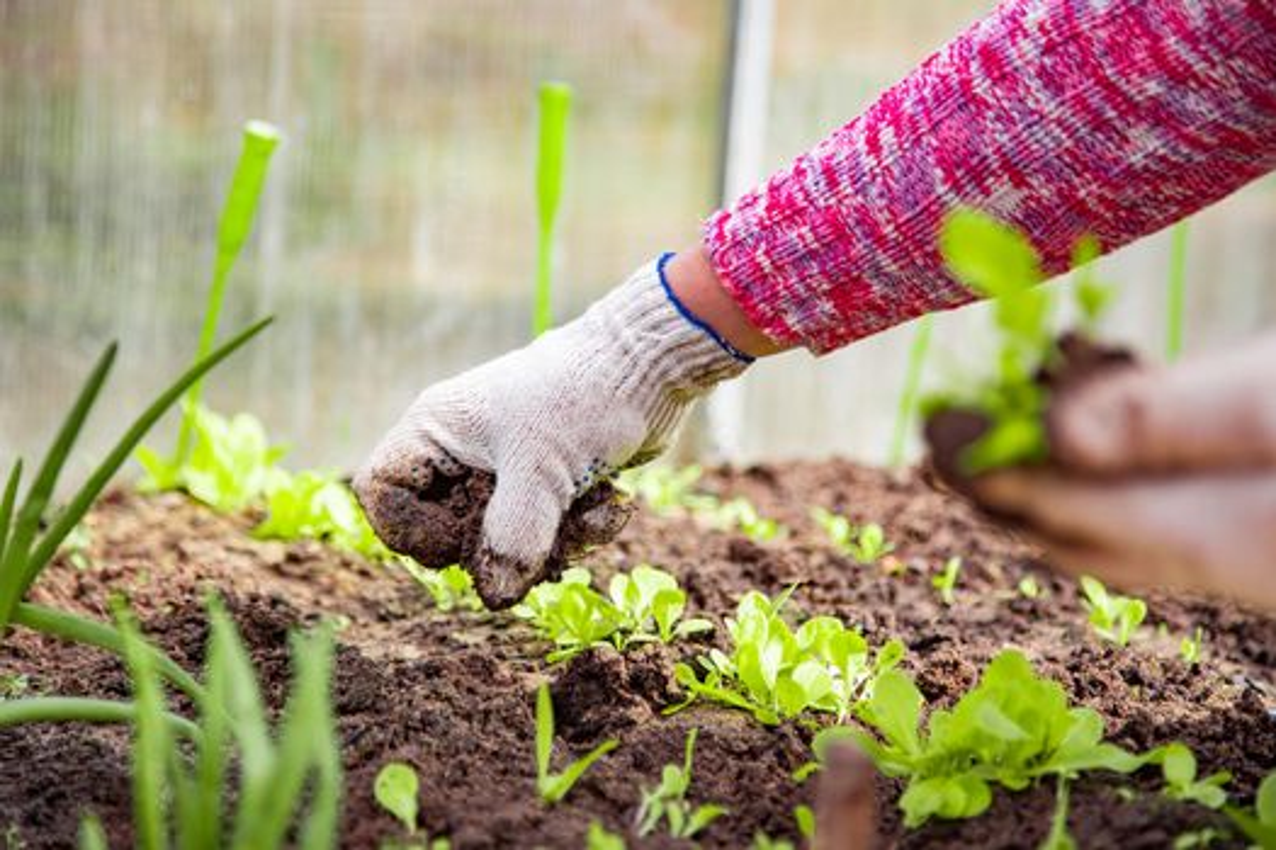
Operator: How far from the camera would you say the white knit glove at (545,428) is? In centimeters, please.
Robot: 126
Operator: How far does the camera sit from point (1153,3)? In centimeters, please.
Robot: 110
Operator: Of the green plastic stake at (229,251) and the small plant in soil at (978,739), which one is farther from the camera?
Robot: green plastic stake
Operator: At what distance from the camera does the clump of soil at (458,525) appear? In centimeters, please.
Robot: 128
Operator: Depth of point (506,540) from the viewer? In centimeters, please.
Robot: 126
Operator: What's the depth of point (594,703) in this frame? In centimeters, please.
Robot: 123
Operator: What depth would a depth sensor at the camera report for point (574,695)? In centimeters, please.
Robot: 123
